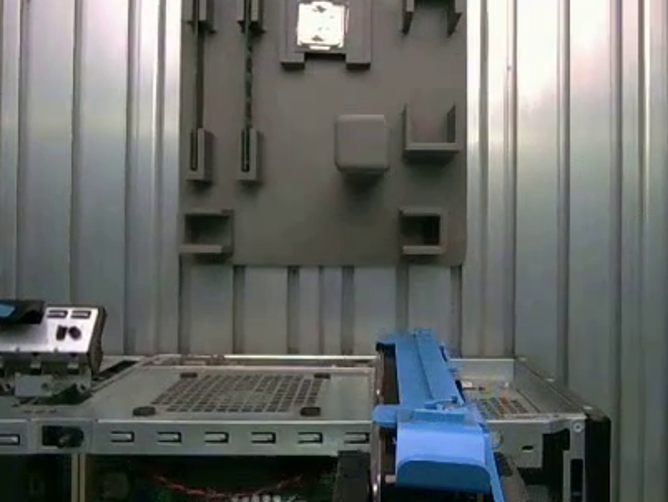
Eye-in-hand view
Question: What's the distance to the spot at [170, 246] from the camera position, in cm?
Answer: 48.8 cm

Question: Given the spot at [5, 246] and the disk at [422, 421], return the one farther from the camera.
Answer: the spot at [5, 246]

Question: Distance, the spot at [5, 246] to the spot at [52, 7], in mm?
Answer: 178 mm

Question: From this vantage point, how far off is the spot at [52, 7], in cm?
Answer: 48.8 cm

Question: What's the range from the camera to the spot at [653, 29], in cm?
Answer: 46.6 cm

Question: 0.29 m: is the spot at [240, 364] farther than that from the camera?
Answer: yes

